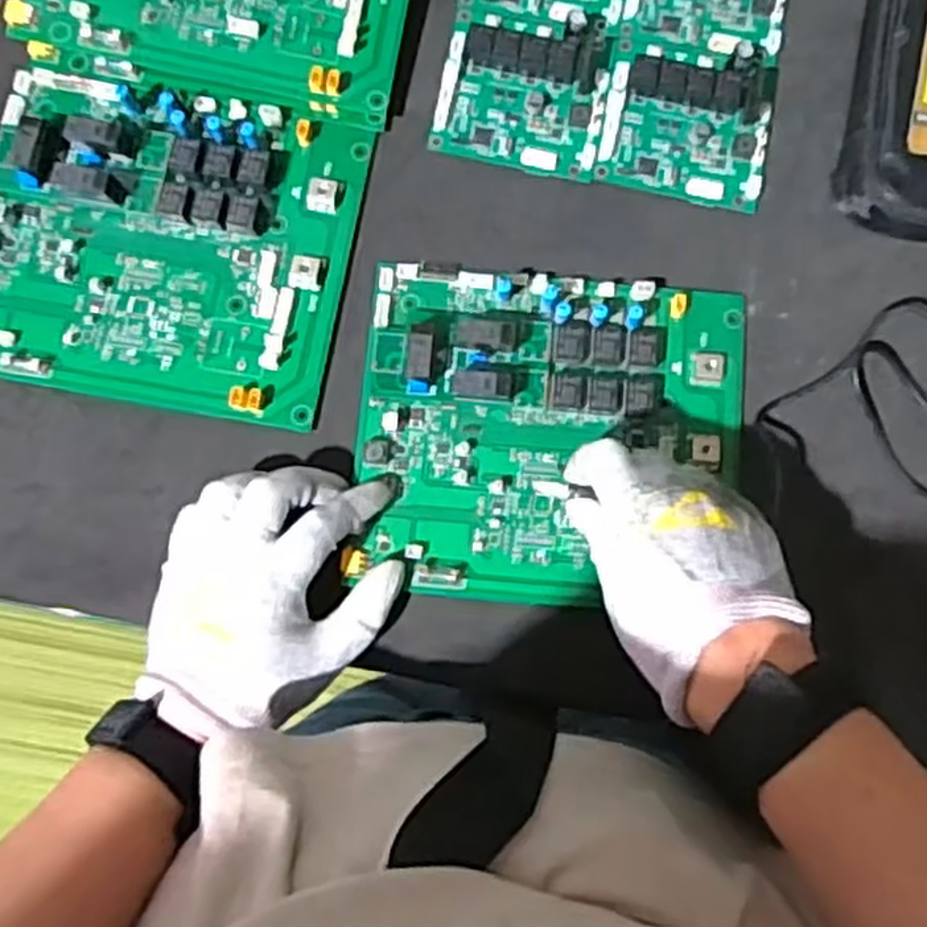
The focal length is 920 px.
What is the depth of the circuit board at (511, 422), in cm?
47.8
